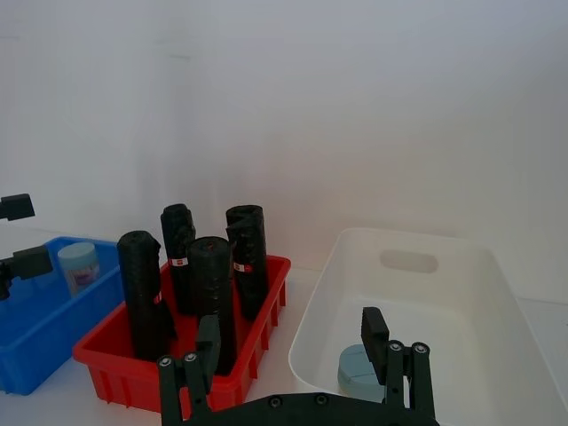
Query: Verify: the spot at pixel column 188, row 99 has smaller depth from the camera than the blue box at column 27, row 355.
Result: nope
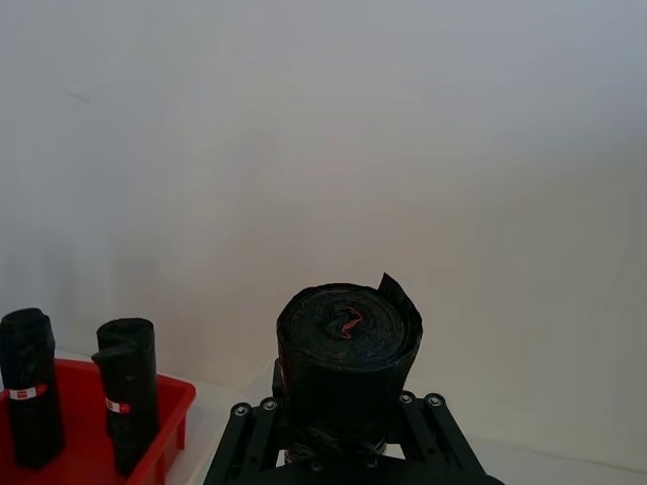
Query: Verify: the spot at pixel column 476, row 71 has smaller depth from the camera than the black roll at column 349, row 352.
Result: nope
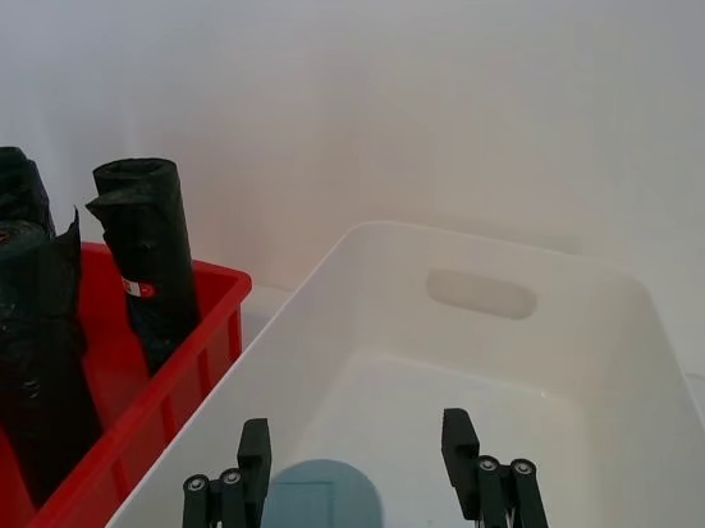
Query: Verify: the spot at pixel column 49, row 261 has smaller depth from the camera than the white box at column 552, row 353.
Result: yep
